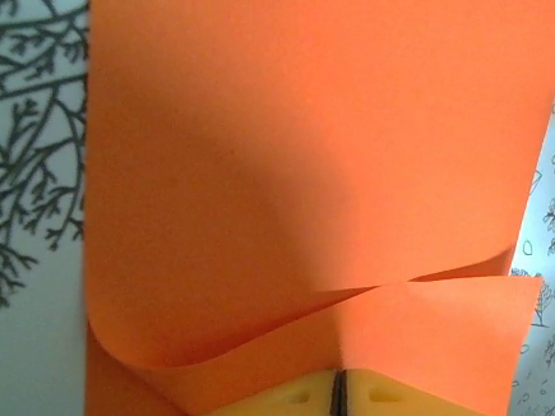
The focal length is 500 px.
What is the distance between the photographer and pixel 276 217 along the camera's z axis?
7.5 cm

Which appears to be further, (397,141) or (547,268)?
(547,268)

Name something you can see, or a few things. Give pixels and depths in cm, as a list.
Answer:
- sheet [323,95]: 7.4 cm

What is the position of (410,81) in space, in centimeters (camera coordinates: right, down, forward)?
(2.3, -2.2, 8.4)

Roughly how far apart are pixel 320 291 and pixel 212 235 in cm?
2.5

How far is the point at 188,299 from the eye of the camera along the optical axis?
0.229ft

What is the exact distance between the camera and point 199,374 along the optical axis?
0.074 metres

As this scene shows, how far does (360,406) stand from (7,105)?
5.9 cm

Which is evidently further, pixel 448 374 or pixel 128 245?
pixel 448 374

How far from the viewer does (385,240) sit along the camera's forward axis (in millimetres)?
92

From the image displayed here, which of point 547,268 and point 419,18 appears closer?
point 419,18

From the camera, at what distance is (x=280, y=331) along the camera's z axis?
0.081 meters

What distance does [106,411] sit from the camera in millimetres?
67

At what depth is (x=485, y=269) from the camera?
11.6 centimetres

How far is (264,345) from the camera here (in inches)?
3.13

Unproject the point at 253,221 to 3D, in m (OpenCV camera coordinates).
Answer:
(-0.003, 0.002, 0.073)

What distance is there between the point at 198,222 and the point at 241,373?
0.087 ft

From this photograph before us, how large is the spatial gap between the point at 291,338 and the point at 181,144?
0.038m
